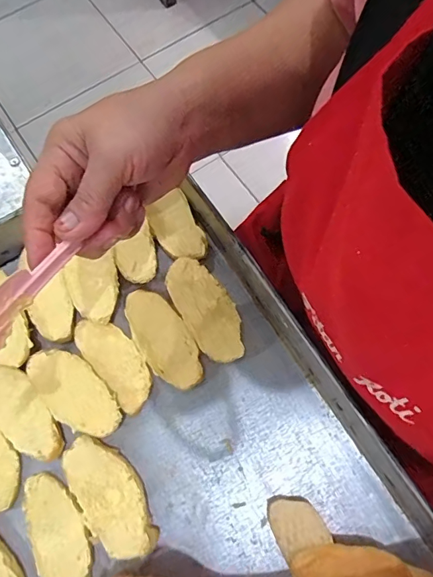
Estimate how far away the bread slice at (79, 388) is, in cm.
35.2
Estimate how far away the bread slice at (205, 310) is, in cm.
37.3
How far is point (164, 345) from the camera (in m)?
0.363
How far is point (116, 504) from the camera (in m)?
0.328
